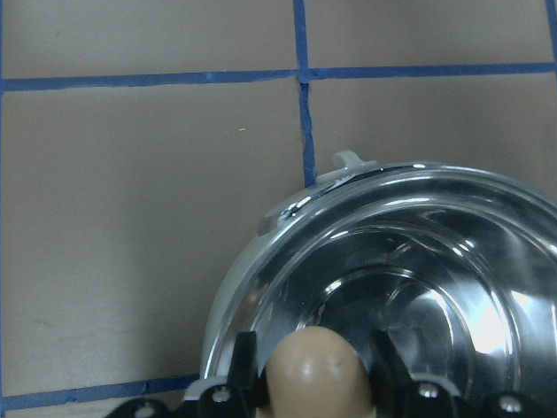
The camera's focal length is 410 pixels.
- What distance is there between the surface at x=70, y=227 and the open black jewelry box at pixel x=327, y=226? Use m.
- Open black jewelry box not found.
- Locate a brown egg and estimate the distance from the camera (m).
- x=318, y=372, 0.136 m
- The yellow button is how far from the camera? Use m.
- No yellow button visible.
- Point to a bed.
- Not visible.
